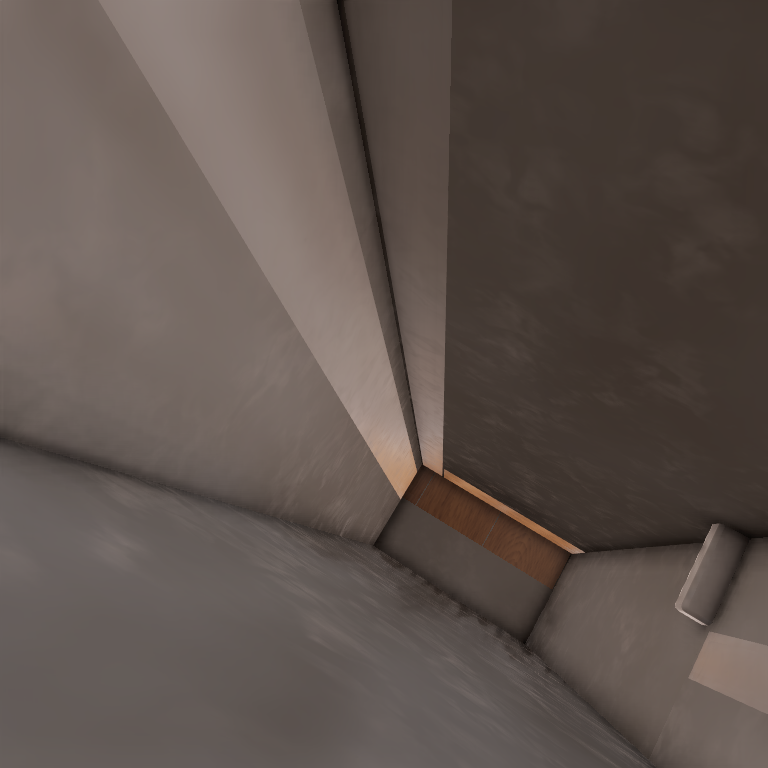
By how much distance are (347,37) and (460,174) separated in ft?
0.305

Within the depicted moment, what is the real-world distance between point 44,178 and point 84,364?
8.4 cm

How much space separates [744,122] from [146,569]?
25.7 centimetres

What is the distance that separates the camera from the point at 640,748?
586 millimetres

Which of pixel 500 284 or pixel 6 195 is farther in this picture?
pixel 500 284

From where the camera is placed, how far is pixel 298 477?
604 mm

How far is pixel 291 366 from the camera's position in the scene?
1.450 ft

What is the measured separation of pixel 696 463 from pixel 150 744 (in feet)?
1.709

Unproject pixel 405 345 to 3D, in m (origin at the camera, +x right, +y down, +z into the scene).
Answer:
(0.025, -0.045, 0.688)

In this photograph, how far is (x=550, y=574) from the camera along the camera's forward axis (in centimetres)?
141.7

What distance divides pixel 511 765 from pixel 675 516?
546mm

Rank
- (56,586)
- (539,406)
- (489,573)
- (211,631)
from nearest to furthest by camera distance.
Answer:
(56,586) < (211,631) < (539,406) < (489,573)

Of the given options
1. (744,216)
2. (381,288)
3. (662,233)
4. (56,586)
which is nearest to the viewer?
(56,586)

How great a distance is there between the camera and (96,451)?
283mm

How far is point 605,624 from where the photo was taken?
897mm

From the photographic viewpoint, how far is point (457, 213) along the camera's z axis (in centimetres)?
37.4

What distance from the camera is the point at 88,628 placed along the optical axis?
0.120 metres

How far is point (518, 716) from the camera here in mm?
340

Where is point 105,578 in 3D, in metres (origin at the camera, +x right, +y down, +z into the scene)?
(-0.072, 0.051, 0.152)

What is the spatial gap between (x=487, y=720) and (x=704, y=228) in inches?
9.84

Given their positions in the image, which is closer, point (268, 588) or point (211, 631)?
point (211, 631)

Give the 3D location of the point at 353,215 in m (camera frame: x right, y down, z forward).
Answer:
(-0.021, -0.116, 0.405)
